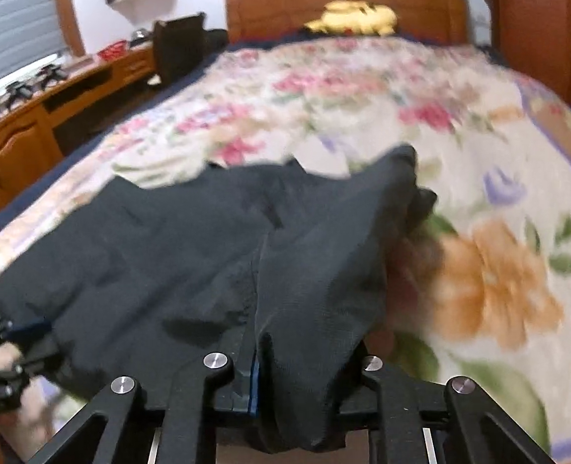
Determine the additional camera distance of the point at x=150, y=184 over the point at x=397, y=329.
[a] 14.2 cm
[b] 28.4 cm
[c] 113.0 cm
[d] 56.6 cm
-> [b] 28.4 cm
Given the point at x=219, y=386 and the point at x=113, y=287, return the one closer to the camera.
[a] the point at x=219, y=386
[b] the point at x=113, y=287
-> [a] the point at x=219, y=386
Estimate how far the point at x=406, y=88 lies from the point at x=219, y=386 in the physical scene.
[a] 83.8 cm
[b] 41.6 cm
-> [a] 83.8 cm
